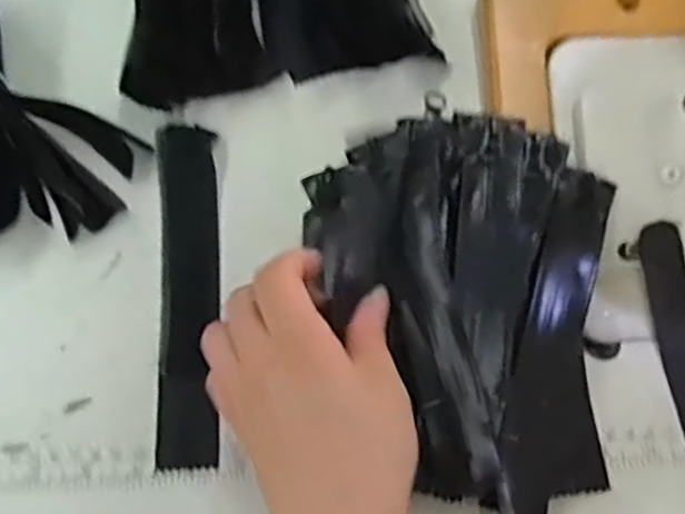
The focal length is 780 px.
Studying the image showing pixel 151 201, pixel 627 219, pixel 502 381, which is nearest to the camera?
pixel 502 381

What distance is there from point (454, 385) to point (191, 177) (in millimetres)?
194

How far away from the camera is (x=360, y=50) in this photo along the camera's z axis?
48.4cm

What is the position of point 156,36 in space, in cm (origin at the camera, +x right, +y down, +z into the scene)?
(-10.5, -12.5, 45.7)

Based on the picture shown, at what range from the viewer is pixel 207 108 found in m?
0.468

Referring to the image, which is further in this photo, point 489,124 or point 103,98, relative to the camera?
point 103,98

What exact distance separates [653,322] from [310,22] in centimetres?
27.0

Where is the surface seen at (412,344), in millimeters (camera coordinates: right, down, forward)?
(34, 42, 375)

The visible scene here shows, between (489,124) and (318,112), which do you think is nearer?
(489,124)

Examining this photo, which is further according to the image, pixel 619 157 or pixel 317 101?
pixel 317 101

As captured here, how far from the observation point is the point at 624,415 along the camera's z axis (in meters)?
0.388

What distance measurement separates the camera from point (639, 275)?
0.406 meters

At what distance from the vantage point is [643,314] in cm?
40.3

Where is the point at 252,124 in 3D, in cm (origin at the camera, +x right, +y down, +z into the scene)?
(-5.2, -7.8, 46.7)

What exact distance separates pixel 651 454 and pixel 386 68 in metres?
0.270

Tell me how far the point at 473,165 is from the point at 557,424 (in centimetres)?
13.7

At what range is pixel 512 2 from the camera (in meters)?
0.465

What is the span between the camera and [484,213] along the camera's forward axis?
38.9cm

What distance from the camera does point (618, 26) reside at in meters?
0.461

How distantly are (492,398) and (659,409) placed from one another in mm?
96

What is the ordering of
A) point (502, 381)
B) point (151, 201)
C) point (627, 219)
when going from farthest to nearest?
point (151, 201) → point (627, 219) → point (502, 381)

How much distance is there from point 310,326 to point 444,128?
13.3 centimetres

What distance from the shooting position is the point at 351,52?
1.589ft
